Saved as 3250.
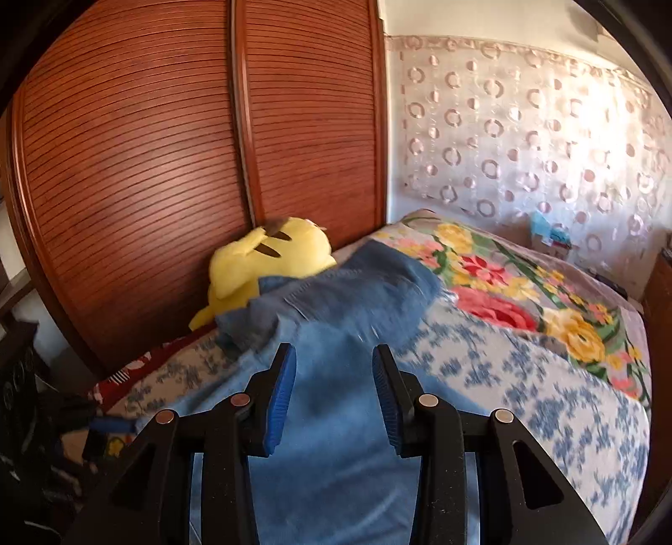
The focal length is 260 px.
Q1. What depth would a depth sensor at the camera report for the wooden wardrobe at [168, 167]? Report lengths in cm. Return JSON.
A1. {"result_cm": 55.3}

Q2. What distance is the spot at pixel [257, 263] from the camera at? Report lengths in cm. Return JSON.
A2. {"result_cm": 67.8}

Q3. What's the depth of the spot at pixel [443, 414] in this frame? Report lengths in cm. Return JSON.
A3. {"result_cm": 6.6}

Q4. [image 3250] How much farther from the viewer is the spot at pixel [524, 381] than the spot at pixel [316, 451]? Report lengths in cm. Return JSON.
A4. {"result_cm": 6.6}

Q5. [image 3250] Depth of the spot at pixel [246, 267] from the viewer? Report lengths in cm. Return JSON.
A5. {"result_cm": 65.4}

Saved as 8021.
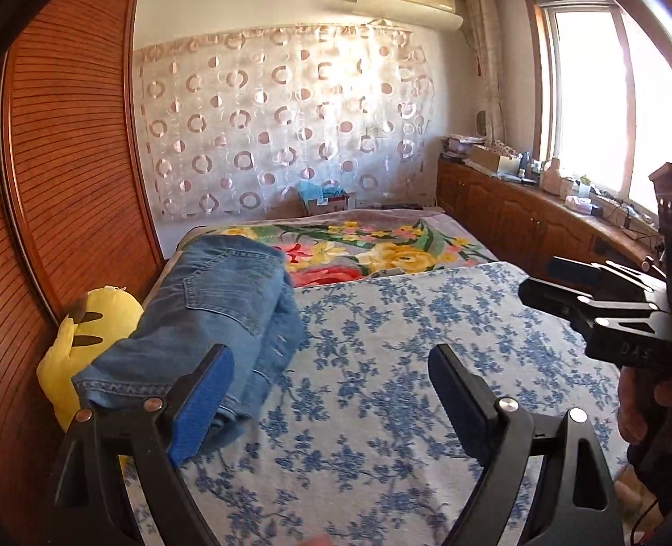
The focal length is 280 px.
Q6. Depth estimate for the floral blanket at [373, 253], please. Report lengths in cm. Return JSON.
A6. {"result_cm": 111.4}

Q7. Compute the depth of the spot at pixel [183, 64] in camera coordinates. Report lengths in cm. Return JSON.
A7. {"result_cm": 128.6}

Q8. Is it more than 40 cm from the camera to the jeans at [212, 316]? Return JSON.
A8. {"result": false}

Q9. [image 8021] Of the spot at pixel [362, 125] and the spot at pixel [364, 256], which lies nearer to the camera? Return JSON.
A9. {"result": "spot at pixel [364, 256]"}

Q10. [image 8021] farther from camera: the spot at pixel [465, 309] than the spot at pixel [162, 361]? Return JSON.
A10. {"result": true}

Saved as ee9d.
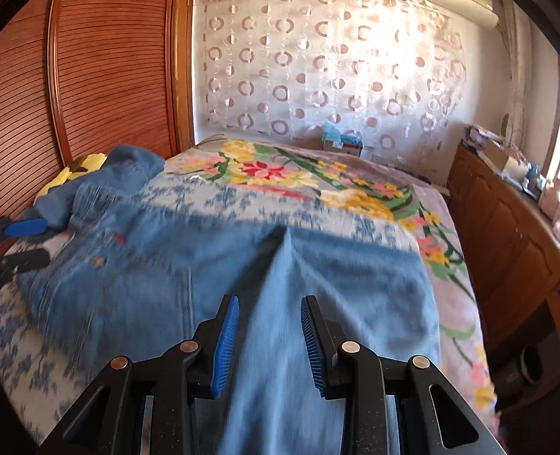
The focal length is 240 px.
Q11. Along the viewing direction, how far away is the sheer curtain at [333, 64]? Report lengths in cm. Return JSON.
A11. {"result_cm": 156.0}

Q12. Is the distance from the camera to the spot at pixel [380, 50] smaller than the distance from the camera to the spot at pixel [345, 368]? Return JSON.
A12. {"result": false}

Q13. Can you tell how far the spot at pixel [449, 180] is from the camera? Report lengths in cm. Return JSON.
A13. {"result_cm": 166.7}

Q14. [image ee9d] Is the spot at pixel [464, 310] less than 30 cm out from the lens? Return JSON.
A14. {"result": false}

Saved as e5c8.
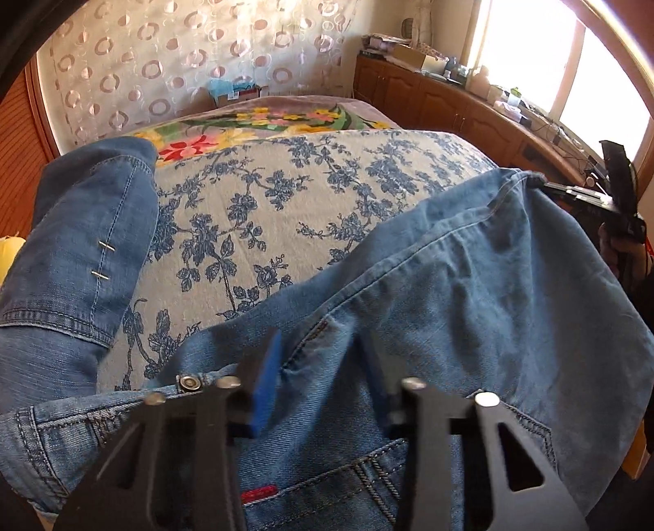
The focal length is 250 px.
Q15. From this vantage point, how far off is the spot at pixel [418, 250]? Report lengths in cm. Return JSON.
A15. {"result_cm": 14.3}

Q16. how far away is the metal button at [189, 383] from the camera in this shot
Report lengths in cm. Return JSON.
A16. {"result_cm": 8.2}

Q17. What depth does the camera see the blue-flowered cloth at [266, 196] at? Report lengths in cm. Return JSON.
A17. {"result_cm": 19.0}

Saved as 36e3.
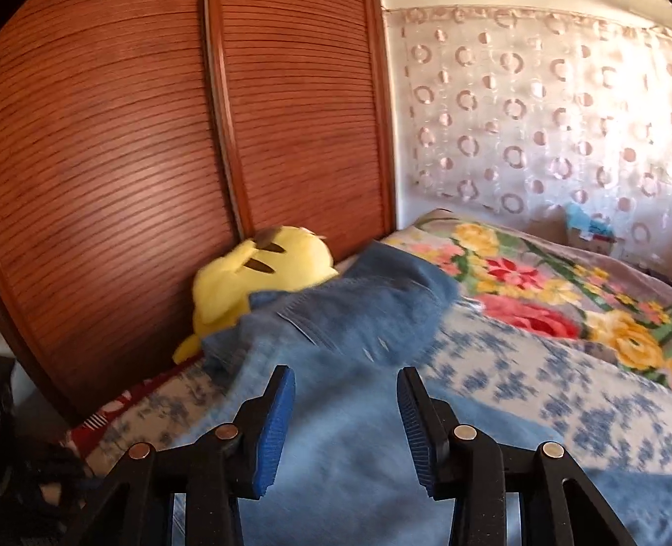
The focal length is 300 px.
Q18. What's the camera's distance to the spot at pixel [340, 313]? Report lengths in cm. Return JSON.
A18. {"result_cm": 33.0}

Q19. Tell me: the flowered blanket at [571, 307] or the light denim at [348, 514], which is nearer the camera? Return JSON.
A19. {"result": "light denim"}

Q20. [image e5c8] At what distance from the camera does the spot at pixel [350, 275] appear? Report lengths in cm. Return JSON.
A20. {"result_cm": 14.2}

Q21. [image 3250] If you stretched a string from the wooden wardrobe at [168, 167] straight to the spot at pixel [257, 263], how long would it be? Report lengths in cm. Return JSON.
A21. {"result_cm": 37.6}

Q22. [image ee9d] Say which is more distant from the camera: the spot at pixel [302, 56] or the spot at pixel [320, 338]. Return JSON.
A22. {"result": "spot at pixel [302, 56]"}

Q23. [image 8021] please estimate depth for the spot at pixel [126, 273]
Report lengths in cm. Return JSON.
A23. {"result_cm": 79.1}

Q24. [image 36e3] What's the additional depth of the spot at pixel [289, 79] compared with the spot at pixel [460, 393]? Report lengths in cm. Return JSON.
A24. {"result_cm": 52.7}

